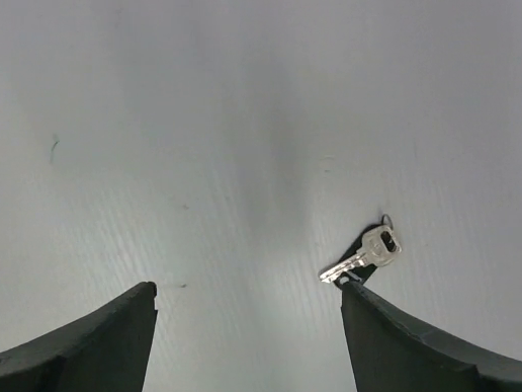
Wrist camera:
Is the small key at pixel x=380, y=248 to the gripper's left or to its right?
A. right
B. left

A. right

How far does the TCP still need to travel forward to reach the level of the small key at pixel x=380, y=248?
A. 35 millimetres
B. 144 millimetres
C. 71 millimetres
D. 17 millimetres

C. 71 millimetres

